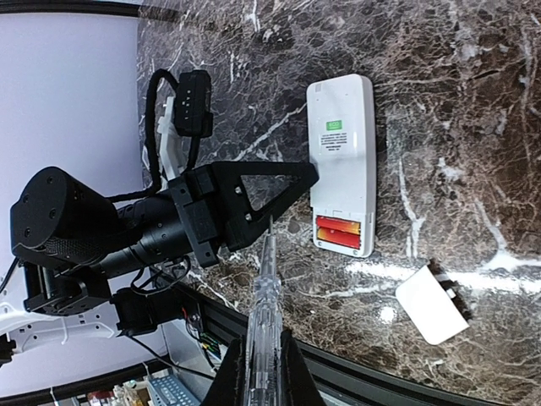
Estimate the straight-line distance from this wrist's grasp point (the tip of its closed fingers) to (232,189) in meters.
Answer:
0.130

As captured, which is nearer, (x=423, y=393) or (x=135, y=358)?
(x=423, y=393)

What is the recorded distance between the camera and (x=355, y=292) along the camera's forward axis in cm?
22.9

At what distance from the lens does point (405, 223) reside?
0.189 metres

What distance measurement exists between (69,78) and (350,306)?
2.552 feet

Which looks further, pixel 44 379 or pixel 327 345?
pixel 44 379

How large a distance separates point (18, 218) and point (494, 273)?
315 millimetres

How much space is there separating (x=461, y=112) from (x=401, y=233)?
0.306ft

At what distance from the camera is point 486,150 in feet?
0.451

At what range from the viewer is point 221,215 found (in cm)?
20.7

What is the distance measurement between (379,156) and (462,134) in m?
0.065

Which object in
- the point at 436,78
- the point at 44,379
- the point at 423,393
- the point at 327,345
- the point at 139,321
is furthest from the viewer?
the point at 44,379

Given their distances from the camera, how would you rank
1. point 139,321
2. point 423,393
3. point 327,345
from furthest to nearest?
point 139,321
point 327,345
point 423,393

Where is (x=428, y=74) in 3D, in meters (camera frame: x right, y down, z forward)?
(0.111, -0.086, 0.158)

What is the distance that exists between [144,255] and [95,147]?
54.6 cm

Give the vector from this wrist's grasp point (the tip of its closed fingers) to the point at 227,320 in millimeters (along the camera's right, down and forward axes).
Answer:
(-52, 123, 315)

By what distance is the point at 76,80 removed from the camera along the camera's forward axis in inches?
23.14

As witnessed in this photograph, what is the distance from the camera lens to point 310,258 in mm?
267

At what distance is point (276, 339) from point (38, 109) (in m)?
0.754

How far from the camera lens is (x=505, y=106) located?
4.82 inches

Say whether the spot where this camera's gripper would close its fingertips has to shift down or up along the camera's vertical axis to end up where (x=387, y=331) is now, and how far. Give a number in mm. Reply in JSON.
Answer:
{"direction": "down", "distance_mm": 52}

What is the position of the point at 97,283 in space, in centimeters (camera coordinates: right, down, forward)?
(-14.8, 7.2, 22.5)

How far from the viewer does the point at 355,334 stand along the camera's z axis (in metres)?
0.232

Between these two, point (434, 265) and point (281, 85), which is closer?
point (434, 265)

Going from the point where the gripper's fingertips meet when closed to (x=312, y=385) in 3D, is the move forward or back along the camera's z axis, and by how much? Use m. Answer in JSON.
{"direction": "back", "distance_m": 0.030}

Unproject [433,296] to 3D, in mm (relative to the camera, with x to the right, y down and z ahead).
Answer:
(115, 63, 165)

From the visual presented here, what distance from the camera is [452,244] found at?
0.162 m
